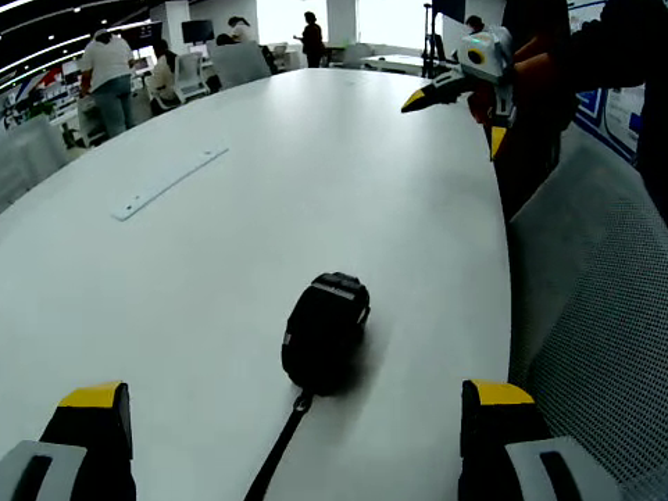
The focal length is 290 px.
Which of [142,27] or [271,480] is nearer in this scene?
[271,480]

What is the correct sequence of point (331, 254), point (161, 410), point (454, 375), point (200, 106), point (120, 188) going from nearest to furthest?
point (161, 410)
point (454, 375)
point (331, 254)
point (120, 188)
point (200, 106)

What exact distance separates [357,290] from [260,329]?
0.390 ft

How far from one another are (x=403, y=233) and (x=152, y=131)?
89.7cm

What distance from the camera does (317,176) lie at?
1.653ft

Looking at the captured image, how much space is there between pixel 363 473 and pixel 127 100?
324.9 cm

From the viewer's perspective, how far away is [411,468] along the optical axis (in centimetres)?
17.7

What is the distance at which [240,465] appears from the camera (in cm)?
17.4

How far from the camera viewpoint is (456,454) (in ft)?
0.600

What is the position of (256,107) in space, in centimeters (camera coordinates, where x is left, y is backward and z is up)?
(26.3, -90.9, 49.7)

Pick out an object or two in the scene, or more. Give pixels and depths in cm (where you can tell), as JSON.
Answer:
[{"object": "grey mesh chair", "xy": [618, 335]}, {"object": "tape measure", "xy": [324, 328], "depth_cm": 18.8}]

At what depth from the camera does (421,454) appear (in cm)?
18.6

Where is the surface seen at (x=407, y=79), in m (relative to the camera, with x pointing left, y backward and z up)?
(-0.444, -1.457, 0.977)

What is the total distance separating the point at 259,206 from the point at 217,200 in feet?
0.258

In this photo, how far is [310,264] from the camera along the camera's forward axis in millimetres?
342

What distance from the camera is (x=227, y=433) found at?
193 mm

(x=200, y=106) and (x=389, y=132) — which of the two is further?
(x=200, y=106)

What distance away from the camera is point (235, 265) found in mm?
338
